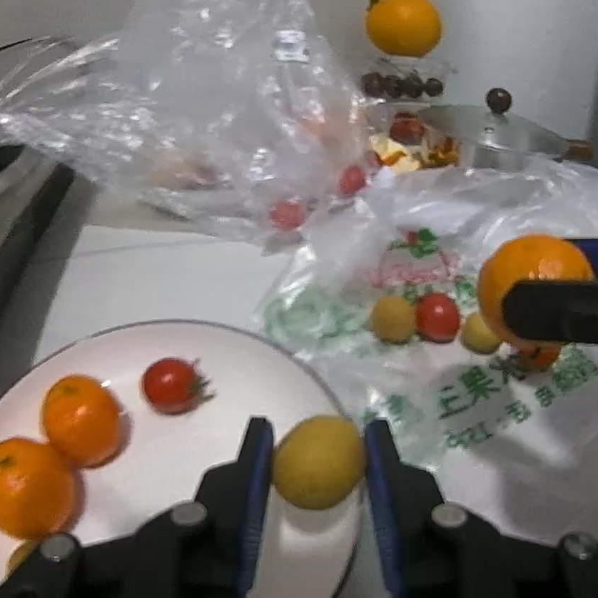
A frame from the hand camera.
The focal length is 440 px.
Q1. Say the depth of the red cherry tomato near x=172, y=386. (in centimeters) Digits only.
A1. 18.9

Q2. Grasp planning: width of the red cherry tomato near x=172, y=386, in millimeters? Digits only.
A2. 30

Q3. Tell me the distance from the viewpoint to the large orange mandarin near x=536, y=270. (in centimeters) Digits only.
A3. 12.8

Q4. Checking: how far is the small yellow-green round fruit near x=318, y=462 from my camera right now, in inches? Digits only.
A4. 4.2

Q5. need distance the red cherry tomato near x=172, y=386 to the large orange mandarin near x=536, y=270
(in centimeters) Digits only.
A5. 15.6

